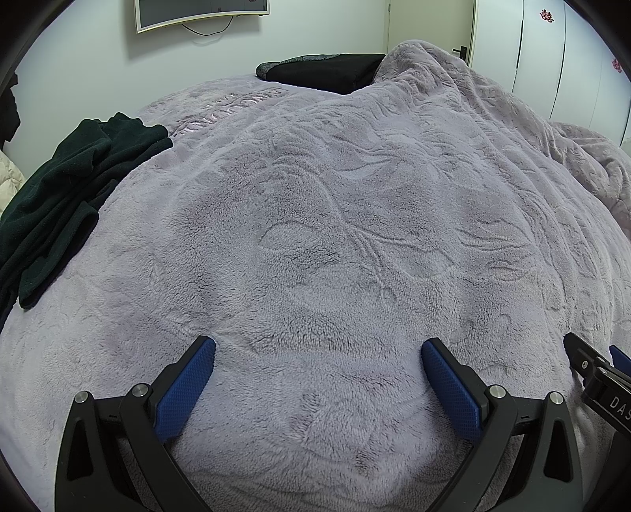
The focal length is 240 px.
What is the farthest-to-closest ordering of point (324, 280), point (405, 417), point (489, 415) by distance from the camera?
1. point (324, 280)
2. point (405, 417)
3. point (489, 415)

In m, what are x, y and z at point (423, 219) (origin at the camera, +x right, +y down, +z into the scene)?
(0.051, -0.022, 0.101)

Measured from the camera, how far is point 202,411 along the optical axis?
0.068 metres

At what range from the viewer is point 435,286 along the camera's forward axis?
0.287 feet

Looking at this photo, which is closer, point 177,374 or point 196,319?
point 177,374

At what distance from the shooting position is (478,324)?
7.8 centimetres

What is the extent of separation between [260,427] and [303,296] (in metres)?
0.050

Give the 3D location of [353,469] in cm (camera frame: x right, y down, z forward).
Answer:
(1.3, 6.5, 5.6)

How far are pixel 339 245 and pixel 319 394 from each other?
2.28 inches

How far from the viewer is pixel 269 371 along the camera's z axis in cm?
8.0

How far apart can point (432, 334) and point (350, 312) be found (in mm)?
34

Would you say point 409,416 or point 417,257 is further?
point 417,257

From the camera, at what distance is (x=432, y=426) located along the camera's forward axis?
0.208ft

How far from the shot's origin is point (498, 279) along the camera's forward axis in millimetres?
82

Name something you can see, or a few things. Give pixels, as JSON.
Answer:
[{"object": "lilac fleece blanket", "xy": [335, 236]}, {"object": "dark green garment", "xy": [58, 189]}]

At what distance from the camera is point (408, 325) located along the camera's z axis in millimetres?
84

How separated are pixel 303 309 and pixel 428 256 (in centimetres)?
5.6

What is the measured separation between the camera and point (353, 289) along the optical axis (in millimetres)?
91
